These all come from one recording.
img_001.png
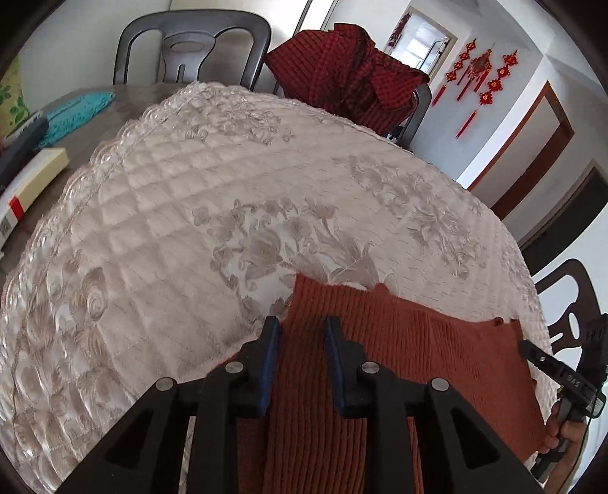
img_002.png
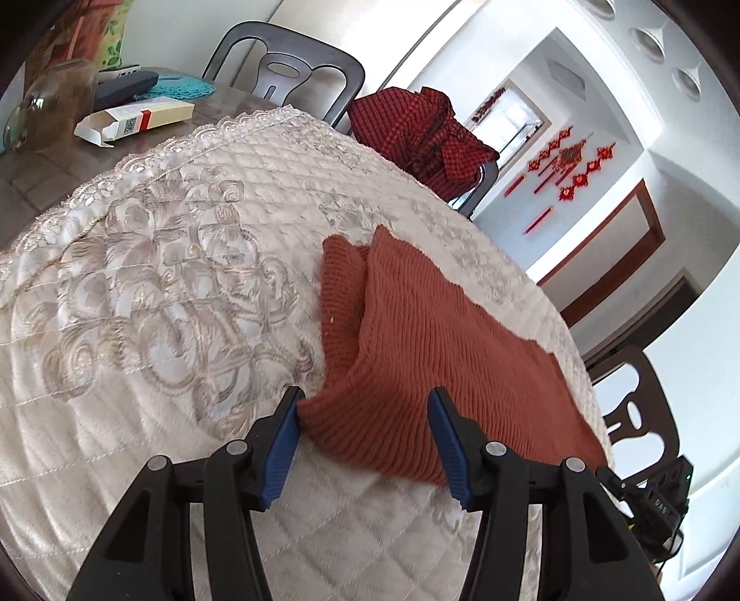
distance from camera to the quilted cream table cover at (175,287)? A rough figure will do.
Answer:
Roughly 12 centimetres
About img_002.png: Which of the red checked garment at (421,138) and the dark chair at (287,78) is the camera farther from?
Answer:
The red checked garment
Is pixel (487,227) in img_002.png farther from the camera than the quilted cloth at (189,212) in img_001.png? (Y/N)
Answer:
Y
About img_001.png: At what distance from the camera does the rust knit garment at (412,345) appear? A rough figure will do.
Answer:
Roughly 13 centimetres
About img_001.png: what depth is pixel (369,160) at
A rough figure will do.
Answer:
Roughly 30 centimetres
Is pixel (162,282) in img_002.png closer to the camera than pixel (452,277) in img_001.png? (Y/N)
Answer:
Y
